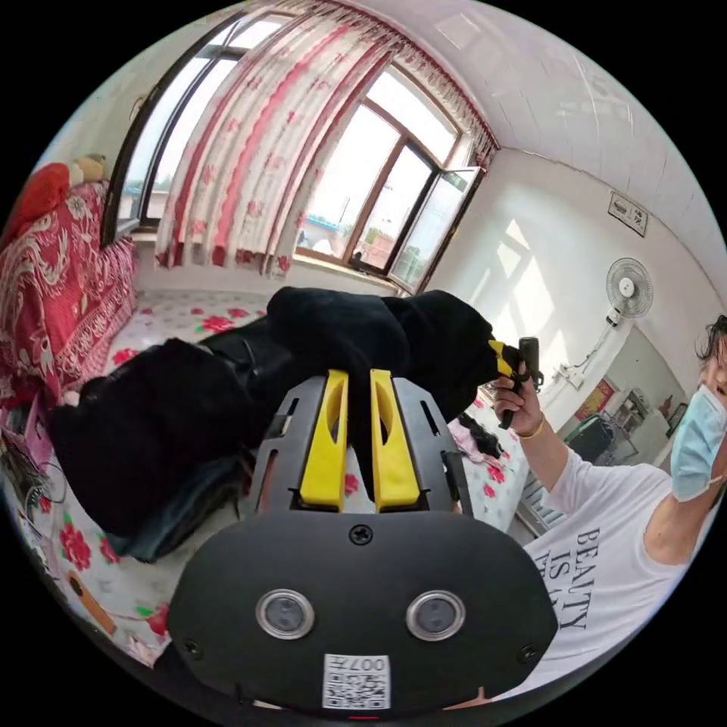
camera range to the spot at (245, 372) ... 11.2 in
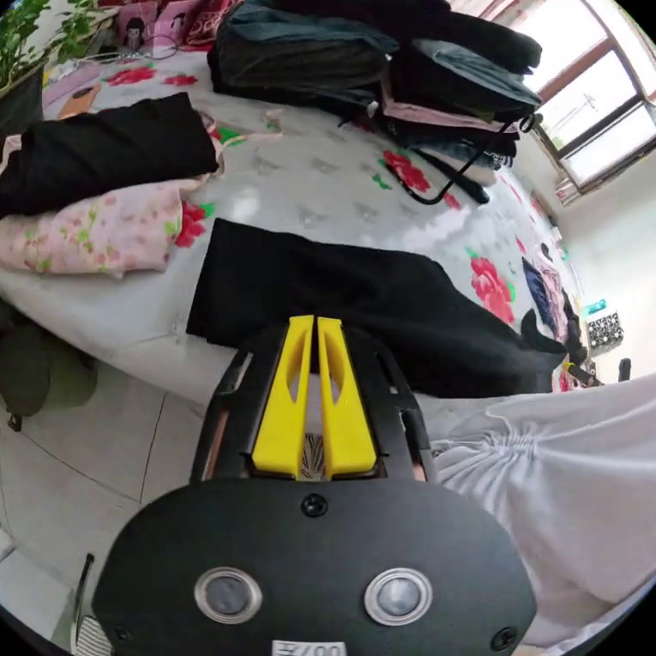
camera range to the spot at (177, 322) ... 9.7 in
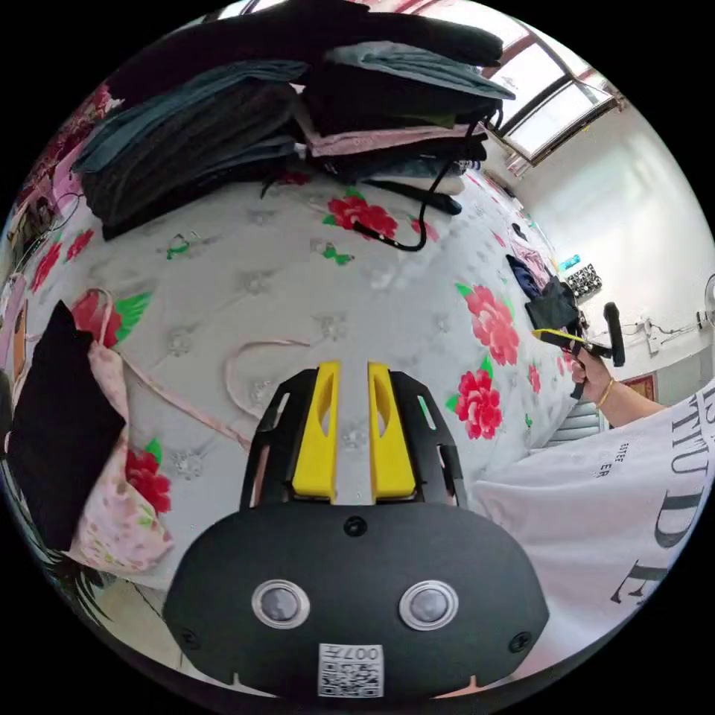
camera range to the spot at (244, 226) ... 11.2 in
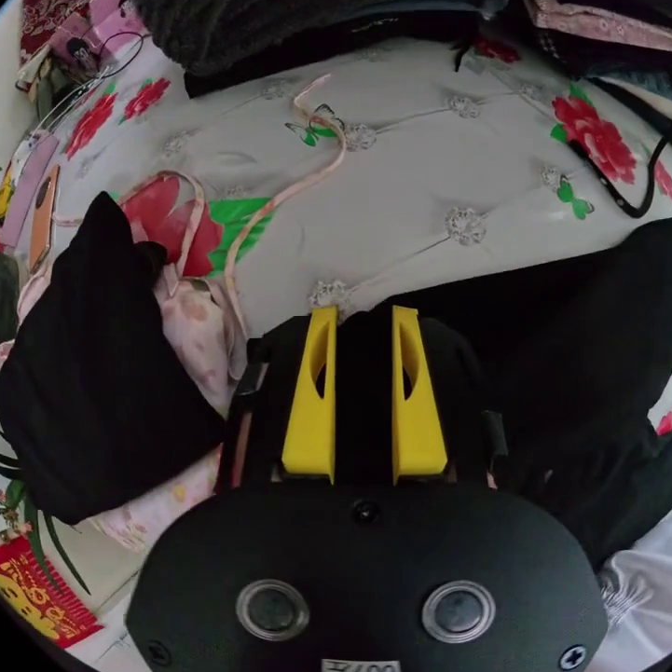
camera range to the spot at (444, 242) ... 7.7 in
